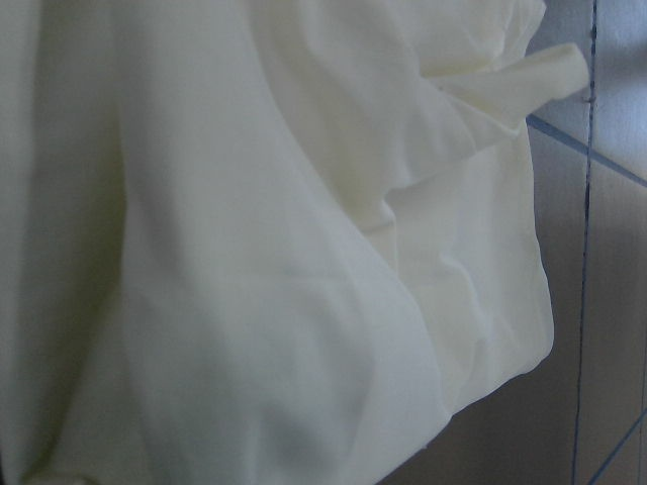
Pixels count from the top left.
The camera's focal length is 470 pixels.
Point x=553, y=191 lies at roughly 16.9 inches from the camera.
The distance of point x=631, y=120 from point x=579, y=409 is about 16.1 inches.
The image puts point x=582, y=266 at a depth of 19.9 inches.
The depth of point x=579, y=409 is 20.2 inches.
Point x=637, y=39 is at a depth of 26.4 inches.
